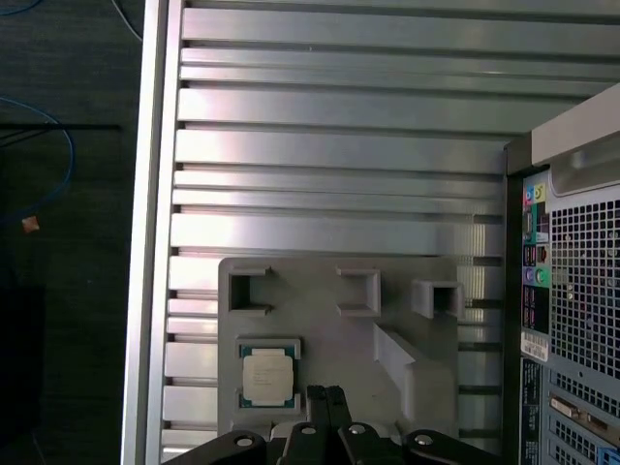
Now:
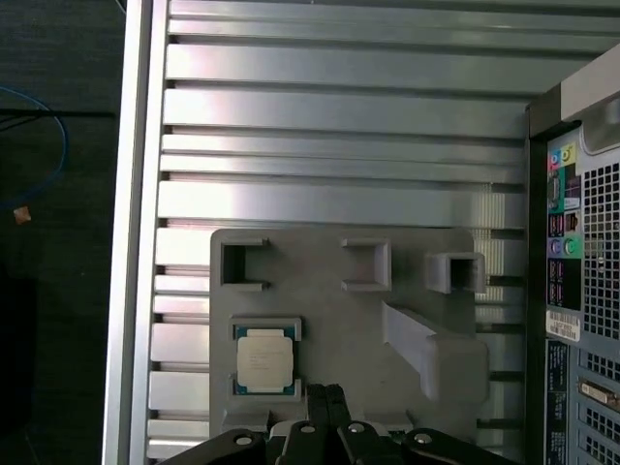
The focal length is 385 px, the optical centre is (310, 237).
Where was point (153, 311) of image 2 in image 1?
[166, 331]
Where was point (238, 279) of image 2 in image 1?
[244, 304]
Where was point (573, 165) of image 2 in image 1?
[543, 203]
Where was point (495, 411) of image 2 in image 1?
[476, 421]
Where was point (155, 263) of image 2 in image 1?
[168, 288]
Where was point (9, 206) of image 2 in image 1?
[17, 216]
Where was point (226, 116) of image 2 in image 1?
[233, 154]
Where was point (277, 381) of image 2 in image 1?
[279, 395]
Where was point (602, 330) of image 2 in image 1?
[565, 353]
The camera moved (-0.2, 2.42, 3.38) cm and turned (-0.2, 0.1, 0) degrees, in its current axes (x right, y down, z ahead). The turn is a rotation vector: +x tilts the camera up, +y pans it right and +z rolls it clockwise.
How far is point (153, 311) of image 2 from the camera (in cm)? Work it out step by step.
In image 1: (166, 331)
Lens distortion: small
Corrected for the turn = (166, 331) rotated by (0.2, -0.1, 0) degrees = (165, 330)
Parallax in y = 330 - 311 = 19 px
Pixels from centre = 330 - 237 = 93 px
Depth = (focal length · move down - pixels from centre · move ahead) / parallax = (385 · 2.42 - 93 · 3.38) / 19 = (931.7 - 314.34) / 19 = 617.36 / 19 = 32.5 cm
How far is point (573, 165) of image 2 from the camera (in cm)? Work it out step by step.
In image 1: (543, 203)
Lens distortion: small
Corrected for the turn = (543, 203) rotated by (0.2, -0.1, 0) degrees = (542, 202)
Parallax in y = 202 - 165 = 37 px
Pixels from centre = 202 - 237 = -35 px
Depth = (focal length · move down - pixels from centre · move ahead) / parallax = (385 · 2.42 - (-35) · 3.38) / 37 = (931.7 - (-118.3)) / 37 = 1050 / 37 = 28.4 cm
